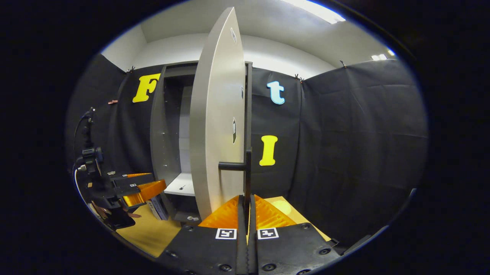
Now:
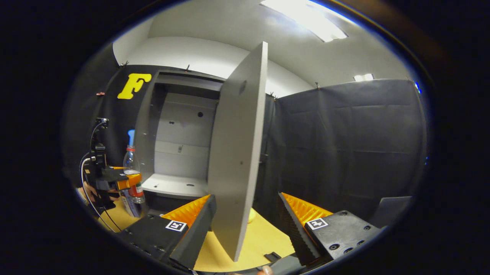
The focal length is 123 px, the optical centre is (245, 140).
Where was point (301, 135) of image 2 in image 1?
[336, 118]
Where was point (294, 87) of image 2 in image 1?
[319, 68]
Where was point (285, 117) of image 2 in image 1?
[315, 98]
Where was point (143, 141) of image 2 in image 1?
[162, 141]
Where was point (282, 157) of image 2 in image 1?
[319, 144]
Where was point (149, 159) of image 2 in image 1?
[173, 159]
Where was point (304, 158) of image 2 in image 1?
[342, 144]
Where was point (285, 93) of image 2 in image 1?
[311, 74]
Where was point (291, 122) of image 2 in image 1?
[323, 104]
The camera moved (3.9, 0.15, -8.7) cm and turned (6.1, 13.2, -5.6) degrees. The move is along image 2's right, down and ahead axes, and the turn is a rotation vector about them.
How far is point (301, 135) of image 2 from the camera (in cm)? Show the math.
Same point in image 1: (336, 118)
Lens distortion: too large to triangulate
Estimated depth ≈ 96.6 cm
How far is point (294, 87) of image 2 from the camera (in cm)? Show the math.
Same point in image 1: (319, 68)
Lens distortion: too large to triangulate
Estimated depth ≈ 160.1 cm
